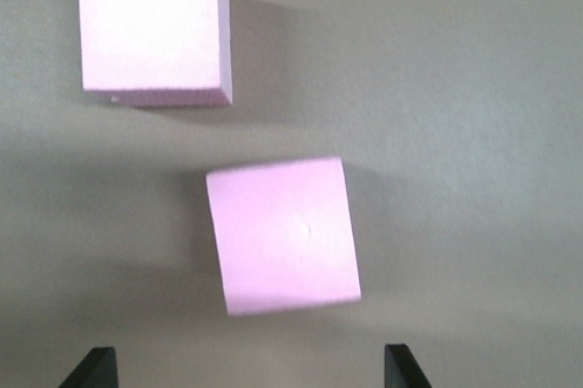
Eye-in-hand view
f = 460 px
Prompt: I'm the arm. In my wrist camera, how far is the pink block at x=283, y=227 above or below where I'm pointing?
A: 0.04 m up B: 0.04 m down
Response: A

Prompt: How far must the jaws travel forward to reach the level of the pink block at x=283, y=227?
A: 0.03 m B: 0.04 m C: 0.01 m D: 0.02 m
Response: B

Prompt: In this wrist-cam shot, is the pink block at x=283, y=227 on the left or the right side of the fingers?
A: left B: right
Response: B

